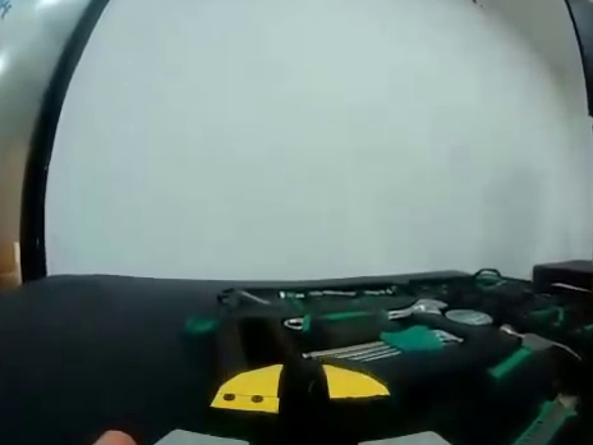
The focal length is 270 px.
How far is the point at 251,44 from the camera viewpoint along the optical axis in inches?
24.41

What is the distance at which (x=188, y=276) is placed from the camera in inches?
22.91

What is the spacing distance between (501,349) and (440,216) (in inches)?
27.69

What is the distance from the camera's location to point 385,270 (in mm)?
720

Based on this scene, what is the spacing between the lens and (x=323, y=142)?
0.672m

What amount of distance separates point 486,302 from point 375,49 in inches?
31.96

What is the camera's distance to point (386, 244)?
0.721 m

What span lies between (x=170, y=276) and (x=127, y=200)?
0.208m

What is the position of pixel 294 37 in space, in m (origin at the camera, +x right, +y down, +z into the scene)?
(-0.014, -0.537, 0.652)

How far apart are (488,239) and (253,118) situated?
933 mm

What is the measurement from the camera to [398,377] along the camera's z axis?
10.9cm

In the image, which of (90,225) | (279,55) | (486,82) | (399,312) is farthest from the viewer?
(486,82)

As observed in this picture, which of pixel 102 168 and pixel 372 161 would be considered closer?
pixel 102 168

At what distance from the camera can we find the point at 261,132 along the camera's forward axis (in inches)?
24.77

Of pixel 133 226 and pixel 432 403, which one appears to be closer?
pixel 432 403

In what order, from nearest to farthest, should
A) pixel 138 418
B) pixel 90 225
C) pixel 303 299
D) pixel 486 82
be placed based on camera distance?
pixel 138 418
pixel 303 299
pixel 90 225
pixel 486 82

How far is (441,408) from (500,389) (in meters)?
0.059

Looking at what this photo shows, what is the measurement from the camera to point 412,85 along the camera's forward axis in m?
0.756

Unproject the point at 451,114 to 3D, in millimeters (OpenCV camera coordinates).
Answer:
(547, -403, 802)

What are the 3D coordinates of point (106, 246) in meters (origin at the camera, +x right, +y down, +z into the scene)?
(-0.451, 0.045, 0.524)

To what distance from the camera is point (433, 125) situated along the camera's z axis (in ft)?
2.544

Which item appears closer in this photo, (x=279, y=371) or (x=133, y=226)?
(x=279, y=371)
